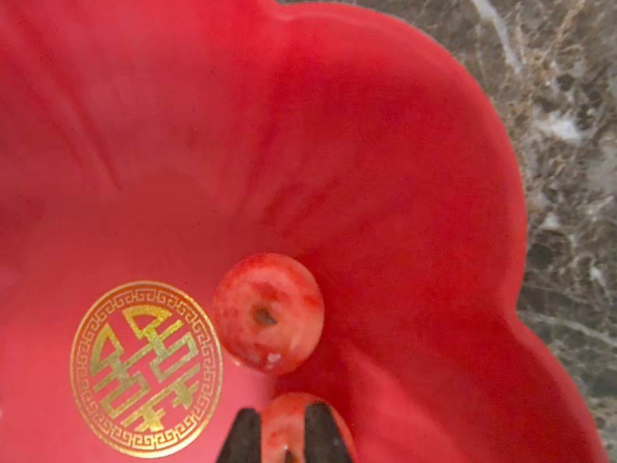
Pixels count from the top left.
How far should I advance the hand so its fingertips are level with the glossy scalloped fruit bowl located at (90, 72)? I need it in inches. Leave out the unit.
2.8
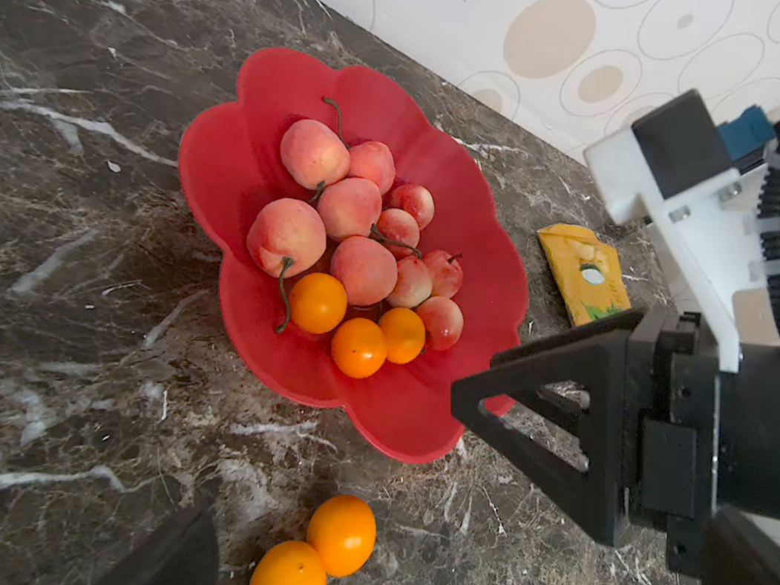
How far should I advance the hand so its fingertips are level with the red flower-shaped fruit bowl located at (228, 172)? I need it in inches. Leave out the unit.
7.8
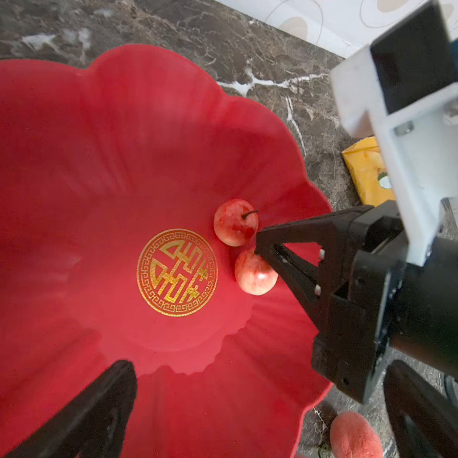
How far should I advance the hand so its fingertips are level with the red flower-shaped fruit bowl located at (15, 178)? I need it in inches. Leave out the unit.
2.4
